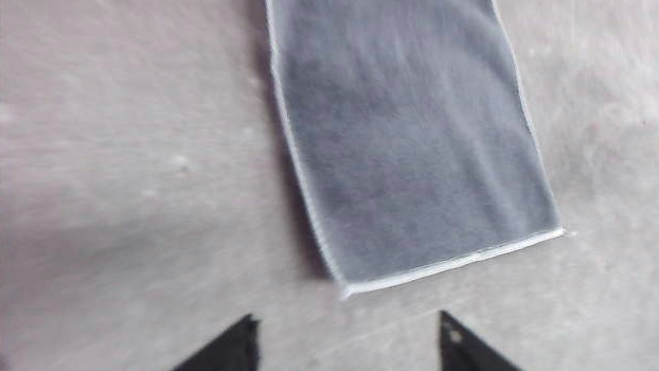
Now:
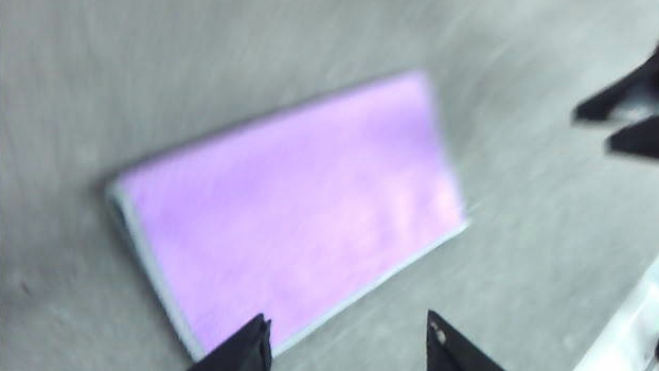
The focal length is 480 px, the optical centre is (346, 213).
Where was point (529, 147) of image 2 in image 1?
[631, 198]
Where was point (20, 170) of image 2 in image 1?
[203, 75]
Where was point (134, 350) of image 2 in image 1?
[257, 257]
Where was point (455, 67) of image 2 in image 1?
[573, 104]
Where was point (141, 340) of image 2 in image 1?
[265, 251]
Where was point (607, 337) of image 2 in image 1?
out of view
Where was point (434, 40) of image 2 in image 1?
[559, 76]
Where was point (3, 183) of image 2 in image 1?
[188, 81]
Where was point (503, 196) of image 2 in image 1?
[601, 235]
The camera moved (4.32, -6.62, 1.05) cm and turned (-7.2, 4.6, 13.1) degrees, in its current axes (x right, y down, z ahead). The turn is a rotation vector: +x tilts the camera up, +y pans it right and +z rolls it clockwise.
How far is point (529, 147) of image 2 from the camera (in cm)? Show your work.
In image 1: (631, 198)
Lens distortion: small
Without the rotation = (631, 198) rotated by (7.2, -4.6, -13.1) degrees = (569, 81)
Disparity in y = 81 - 147 = -66 px
Pixels from centre = 81 - 213 = -132 px
Depth = (focal length · move down - pixels from centre · move ahead) / disparity = (480 · (-6.62) - (-132) · 1.05) / (-66) = (-3177.6 - (-138.6)) / (-66) = -3039 / (-66) = 46.0 cm
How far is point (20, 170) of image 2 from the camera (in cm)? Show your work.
In image 1: (203, 75)
Lens distortion: small
Without the rotation = (203, 75) rotated by (7.2, -4.6, -13.1) degrees = (116, 46)
Disparity in y = 46 - 170 = -124 px
Pixels from centre = 46 - 213 = -167 px
Depth = (focal length · move down - pixels from centre · move ahead) / disparity = (480 · (-6.62) - (-167) · 1.05) / (-124) = (-3177.6 - (-175.35)) / (-124) = -3002.25 / (-124) = 24.2 cm
